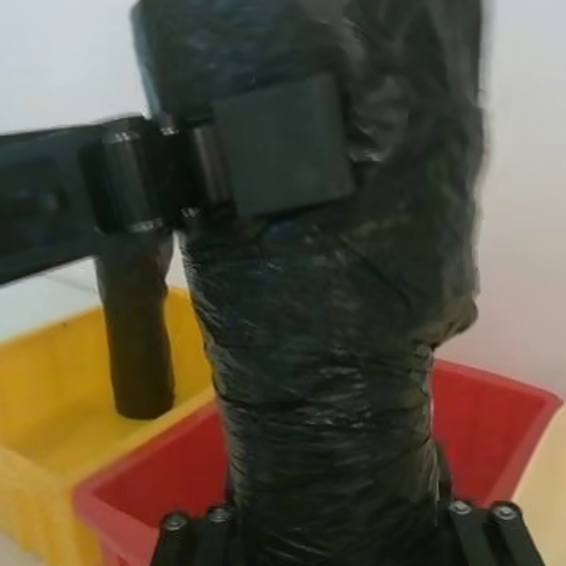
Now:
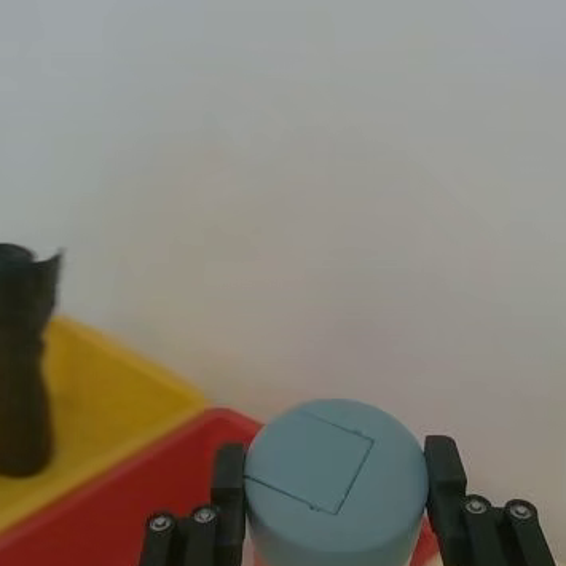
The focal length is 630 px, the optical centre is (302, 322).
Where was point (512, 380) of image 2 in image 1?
[539, 260]
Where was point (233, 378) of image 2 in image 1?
hidden
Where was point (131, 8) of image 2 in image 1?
hidden
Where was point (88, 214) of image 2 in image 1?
hidden
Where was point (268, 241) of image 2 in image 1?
hidden
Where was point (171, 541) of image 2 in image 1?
on the gripper
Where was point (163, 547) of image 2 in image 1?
on the gripper
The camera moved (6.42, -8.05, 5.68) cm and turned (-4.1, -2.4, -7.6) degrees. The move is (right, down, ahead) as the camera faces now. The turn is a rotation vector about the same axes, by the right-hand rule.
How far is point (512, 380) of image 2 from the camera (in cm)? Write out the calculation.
Same point in image 1: (539, 260)
Lens distortion: small
Corrected for the turn = (539, 260) rotated by (4.1, 2.4, 7.6) degrees = (581, 247)
Shift in y = 247 - 380 = -133 px
Pixels from centre = 247 - 322 = -75 px
Depth = (focal length · move down - pixels from centre · move ahead) / shift = (630 · (-8.05) - (-75) · 5.68) / (-133) = (-5071.5 - (-426)) / (-133) = -4645.5 / (-133) = 34.9 cm
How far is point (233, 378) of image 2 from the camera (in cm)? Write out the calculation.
Same point in image 1: hidden, so can't triangulate
Estimated depth ≈ 50.9 cm
